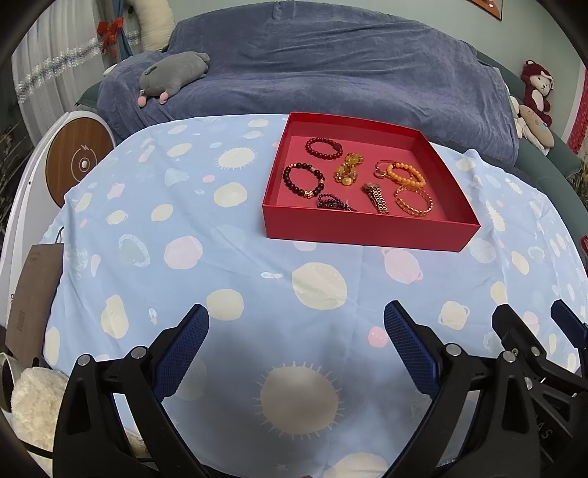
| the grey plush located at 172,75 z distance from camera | 75.0 centimeters |
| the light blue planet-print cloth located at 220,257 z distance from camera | 22.4 centimeters |
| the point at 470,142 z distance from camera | 75.7 centimeters |
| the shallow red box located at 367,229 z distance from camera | 21.5 centimeters |
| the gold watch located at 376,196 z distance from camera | 27.2 centimeters |
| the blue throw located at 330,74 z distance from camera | 91.0 centimeters |
